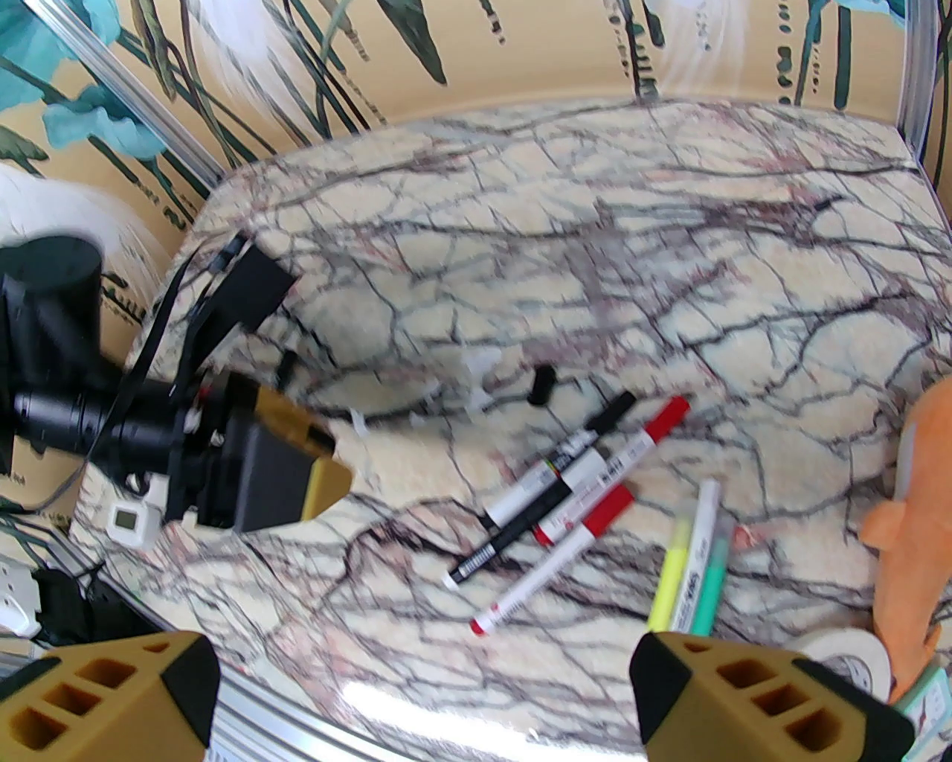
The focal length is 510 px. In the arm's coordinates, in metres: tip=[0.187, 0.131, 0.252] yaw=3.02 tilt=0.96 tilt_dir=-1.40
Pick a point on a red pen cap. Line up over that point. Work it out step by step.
Red pen cap: at (619, 498)
Where the gripper would land: (580, 602)
Offset right in the picture: about 0.033 m
Offset up in the picture: about 0.069 m
Picture right, in the arm's axes = (cos(yaw), sin(yaw)) = (cos(3.02), sin(3.02)) = (-0.993, 0.121)
Picture up, in the arm's axes = (-sin(yaw), cos(yaw)) = (-0.121, -0.993)
Move = offset right * picture right + offset up * picture up = 0.033 * (-0.993, 0.121) + 0.069 * (-0.121, -0.993) = (-0.041, -0.065) m
Goal = tip + move = (0.187, 0.131) + (-0.041, -0.065) = (0.146, 0.066) m
Distance to move = sqrt((-0.041)^2 + (-0.065)^2) = 0.077 m
Lined up to begin with (within 0.02 m)? 0.077 >= 0.02, so no
